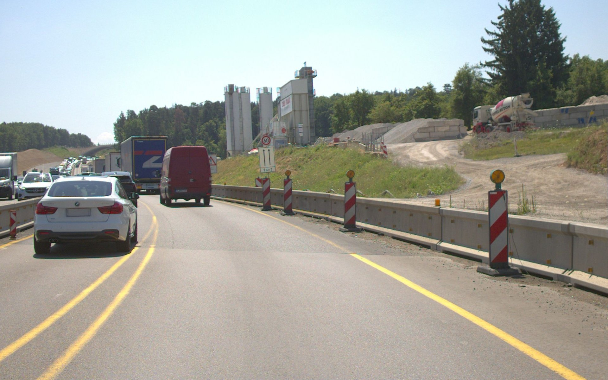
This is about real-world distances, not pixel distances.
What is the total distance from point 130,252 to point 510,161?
2091 inches

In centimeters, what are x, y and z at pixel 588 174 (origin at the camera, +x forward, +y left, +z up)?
(5570, -1472, 59)

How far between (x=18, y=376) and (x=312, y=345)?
2.56 meters

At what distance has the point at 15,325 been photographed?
1115 cm

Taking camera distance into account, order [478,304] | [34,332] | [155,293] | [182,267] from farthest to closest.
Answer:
[182,267]
[155,293]
[478,304]
[34,332]

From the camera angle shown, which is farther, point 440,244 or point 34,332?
point 440,244

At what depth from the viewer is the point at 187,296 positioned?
13.6m

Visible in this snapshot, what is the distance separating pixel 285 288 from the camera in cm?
1440

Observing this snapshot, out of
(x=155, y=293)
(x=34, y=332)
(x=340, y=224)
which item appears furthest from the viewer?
(x=340, y=224)

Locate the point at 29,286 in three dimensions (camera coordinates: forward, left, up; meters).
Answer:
(15.01, 3.77, -1.37)

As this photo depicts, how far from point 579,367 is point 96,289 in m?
7.78

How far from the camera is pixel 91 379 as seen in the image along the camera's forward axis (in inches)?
318

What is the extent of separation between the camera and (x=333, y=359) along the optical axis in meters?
8.92

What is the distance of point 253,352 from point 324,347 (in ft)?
2.10

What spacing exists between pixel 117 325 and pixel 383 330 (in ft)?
8.82

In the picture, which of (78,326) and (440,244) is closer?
(78,326)

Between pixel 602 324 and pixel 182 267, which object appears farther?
pixel 182 267

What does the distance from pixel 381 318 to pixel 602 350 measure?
106 inches

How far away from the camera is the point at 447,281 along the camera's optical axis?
1492cm

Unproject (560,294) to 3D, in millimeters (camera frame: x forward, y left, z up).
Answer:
(13237, -3148, -1307)

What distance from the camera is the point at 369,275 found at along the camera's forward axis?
15916 millimetres

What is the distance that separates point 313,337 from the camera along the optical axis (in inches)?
395

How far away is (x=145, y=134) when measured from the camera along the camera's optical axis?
7683 centimetres
